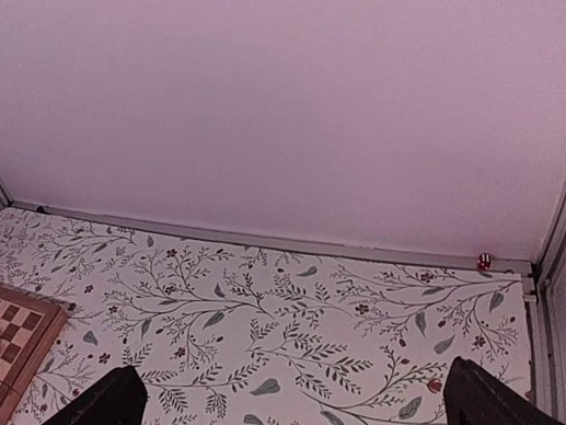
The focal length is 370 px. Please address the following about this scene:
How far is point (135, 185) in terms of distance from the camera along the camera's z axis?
604 millimetres

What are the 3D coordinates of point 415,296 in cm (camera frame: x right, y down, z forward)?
(15.7, 10.1, 41.9)

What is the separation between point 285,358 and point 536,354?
0.285 metres

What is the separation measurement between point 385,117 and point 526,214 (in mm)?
219

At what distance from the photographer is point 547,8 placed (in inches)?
9.84

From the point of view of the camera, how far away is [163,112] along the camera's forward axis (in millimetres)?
482

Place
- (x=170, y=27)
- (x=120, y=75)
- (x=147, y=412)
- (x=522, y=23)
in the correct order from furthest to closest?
(x=120, y=75) > (x=170, y=27) > (x=147, y=412) > (x=522, y=23)

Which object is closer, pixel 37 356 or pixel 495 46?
pixel 495 46

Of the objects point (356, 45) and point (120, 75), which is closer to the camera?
point (356, 45)

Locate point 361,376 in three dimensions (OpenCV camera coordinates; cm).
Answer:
(8.1, 16.9, 35.5)

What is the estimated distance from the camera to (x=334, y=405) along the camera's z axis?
0.335m

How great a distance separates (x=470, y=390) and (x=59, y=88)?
2.137 feet

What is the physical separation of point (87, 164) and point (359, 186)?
0.484 meters

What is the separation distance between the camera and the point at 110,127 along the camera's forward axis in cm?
53.4

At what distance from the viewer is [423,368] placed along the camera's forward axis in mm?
346

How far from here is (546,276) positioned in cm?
40.3

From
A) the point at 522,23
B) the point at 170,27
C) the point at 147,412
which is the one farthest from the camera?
the point at 170,27

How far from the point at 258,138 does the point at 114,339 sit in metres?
0.323

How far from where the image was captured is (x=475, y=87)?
1.081 ft

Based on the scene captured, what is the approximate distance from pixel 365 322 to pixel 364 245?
0.139m

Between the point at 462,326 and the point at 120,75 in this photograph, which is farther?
the point at 120,75

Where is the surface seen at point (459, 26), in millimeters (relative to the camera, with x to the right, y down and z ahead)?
(168, -175, 297)

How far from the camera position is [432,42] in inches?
12.48
